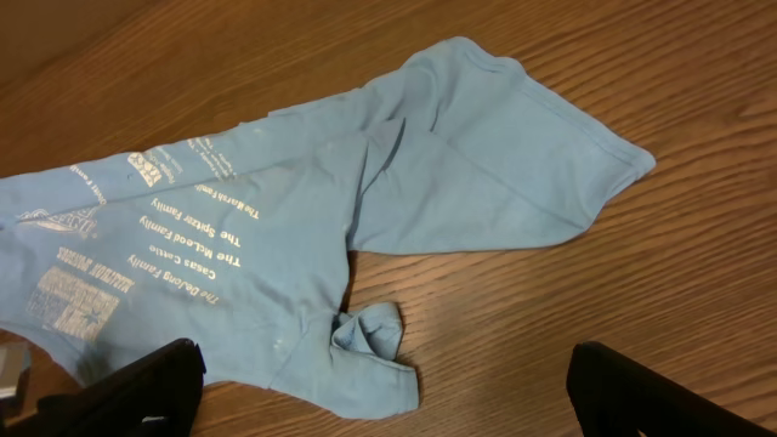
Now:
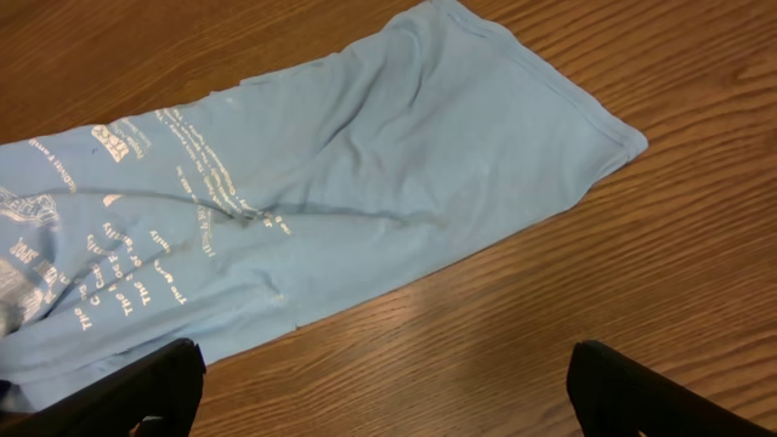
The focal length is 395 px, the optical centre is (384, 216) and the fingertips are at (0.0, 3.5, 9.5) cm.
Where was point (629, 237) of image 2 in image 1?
[638, 266]
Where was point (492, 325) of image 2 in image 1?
[504, 351]
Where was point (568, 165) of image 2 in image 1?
[580, 184]
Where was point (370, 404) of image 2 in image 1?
[384, 427]
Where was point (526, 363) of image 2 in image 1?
[538, 389]
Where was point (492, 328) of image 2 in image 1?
[504, 353]
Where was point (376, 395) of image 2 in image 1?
[390, 418]
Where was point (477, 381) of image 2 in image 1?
[490, 407]
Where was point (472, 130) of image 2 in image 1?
[487, 157]
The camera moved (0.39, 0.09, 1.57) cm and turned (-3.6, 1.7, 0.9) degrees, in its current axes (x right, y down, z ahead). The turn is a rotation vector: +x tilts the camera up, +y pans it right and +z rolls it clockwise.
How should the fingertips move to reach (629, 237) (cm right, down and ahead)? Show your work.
In image 1: (638, 266)
Lens distortion: small
Without the rotation = (638, 266) rotated by (3.6, -1.7, -0.9) degrees = (621, 236)
Disparity in x = 621 - 629 = -8 px, too small to triangulate
Depth by eye ≈ 27.9 cm
Right of the camera = (x - centre x) · depth / focal length = (629 - 384) · 27.9 / 395 = 17.3 cm
Down from the camera = (y - centre y) · depth / focal length = (237 - 216) · 27.9 / 395 = 1.5 cm
From the fingertips = (right, down, depth) - fingertips = (17.3, 1.5, 27.9) - (0.0, 3.5, 9.5) = (17.3, -2.0, 18.4) cm
Is that point where the fingertips would close? no
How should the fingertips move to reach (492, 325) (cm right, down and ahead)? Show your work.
In image 1: (504, 351)
Lens distortion: small
Without the rotation = (504, 351) rotated by (3.6, -1.7, -0.9) degrees = (491, 321)
Disparity in y = 321 - 325 = -4 px, too small to triangulate
Depth by eye ≈ 28.9 cm
Right of the camera = (x - centre x) · depth / focal length = (492 - 384) · 28.9 / 395 = 7.9 cm
Down from the camera = (y - centre y) · depth / focal length = (325 - 216) · 28.9 / 395 = 8.0 cm
From the fingertips = (right, down, depth) - fingertips = (7.9, 8.0, 28.9) - (0.0, 3.5, 9.5) = (7.9, 4.5, 19.4) cm
Is that point where the fingertips would close? no
